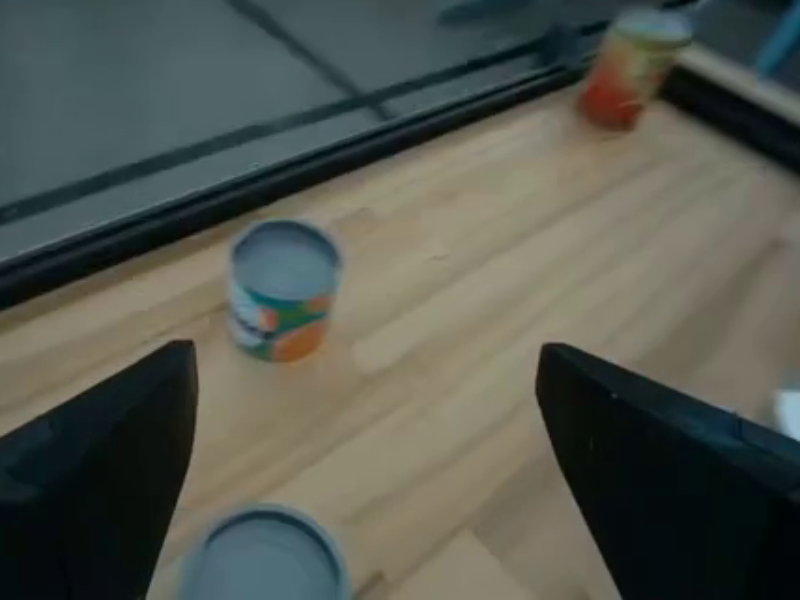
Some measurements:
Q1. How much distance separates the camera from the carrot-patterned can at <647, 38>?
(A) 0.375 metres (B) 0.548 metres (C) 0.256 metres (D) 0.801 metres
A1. (B) 0.548 metres

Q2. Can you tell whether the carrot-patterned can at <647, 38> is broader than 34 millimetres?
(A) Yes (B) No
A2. (A) Yes

